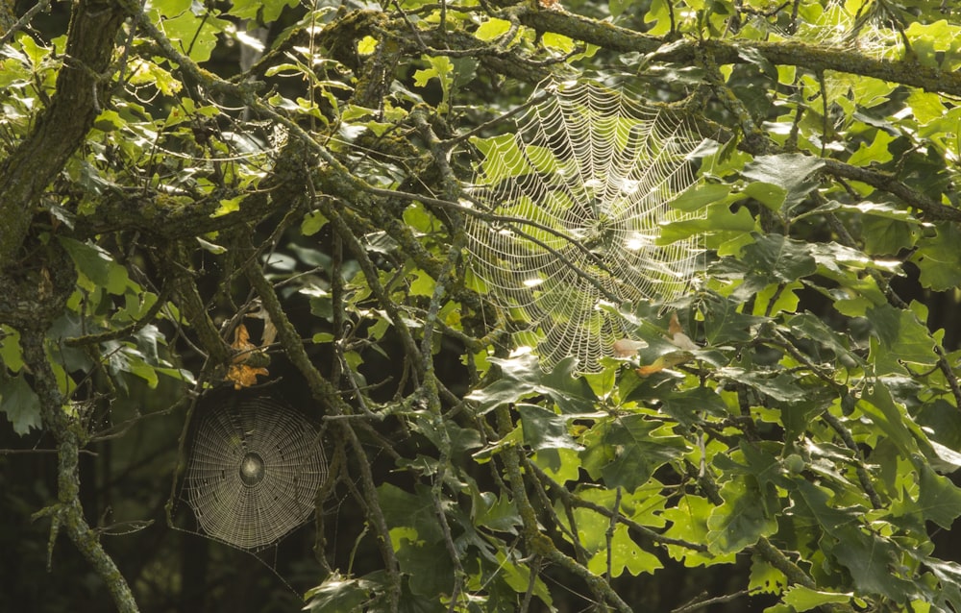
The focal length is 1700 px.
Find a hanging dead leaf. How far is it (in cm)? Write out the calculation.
Position in the image: (245, 360)
Endpoints: (242, 324), (246, 386)
Size in the image = sqrt((246 - 242)^2 + (386 - 324)^2) = 62 px
Real size ≈ 7.0 cm
Distance = focal length * real size / size in the image = 1700 * 7.0 / 62 = 191.9 cm
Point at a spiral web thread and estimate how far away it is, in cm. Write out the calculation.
Position in the image: (580, 217)
Endpoints: (549, 367), (606, 87)
Size in the image = sqrt((606 - 549)^2 + (367 - 87)^2) = 286 px
Real size ≈ 28.8 cm
Distance = focal length * real size / size in the image = 1700 * 28.8 / 286 = 171.2 cm
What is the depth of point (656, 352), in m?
1.28
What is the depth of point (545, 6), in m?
1.66
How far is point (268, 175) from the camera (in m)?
1.58
